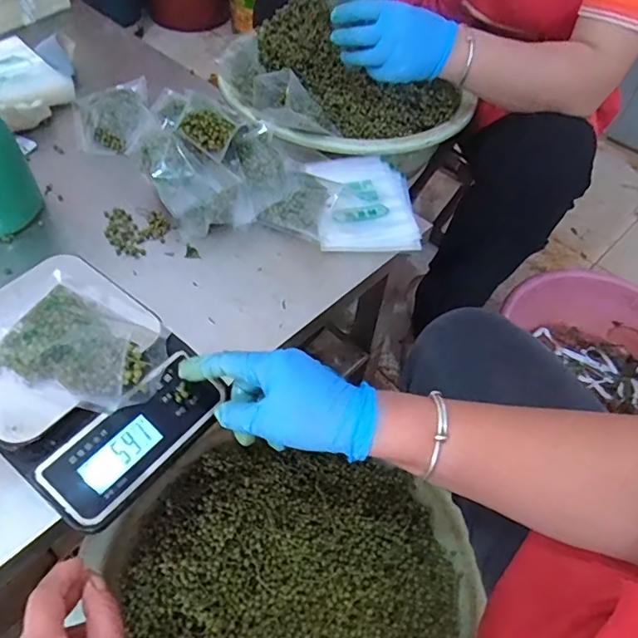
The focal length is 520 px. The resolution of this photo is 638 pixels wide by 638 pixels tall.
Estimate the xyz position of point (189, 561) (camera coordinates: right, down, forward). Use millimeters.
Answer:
(-121, 226, 487)

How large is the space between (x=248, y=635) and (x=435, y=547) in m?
0.220

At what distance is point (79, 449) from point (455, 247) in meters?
0.696

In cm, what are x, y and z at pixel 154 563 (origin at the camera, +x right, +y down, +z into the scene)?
(-15.6, 23.2, 49.5)

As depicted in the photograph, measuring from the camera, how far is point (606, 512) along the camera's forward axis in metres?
0.323

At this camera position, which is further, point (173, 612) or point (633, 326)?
point (633, 326)

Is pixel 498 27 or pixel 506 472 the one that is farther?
pixel 498 27

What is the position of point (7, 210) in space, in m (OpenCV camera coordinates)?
(-0.333, -0.116, 0.557)

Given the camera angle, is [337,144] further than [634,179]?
No

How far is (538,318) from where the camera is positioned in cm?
110.1

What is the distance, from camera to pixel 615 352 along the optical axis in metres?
1.070

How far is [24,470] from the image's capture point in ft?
1.242

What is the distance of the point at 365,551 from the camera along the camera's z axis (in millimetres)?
510

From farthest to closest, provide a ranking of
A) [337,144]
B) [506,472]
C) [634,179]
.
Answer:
[634,179]
[337,144]
[506,472]

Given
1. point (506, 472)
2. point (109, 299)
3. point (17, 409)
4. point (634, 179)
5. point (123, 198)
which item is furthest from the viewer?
point (634, 179)

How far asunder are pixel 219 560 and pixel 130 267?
0.304 m

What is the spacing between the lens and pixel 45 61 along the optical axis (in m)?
0.724

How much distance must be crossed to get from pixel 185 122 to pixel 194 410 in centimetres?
33.6

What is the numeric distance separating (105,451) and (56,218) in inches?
12.33

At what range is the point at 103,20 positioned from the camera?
837 millimetres

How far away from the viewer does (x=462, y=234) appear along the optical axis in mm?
879

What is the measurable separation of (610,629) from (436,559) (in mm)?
286

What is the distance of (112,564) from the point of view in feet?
1.656
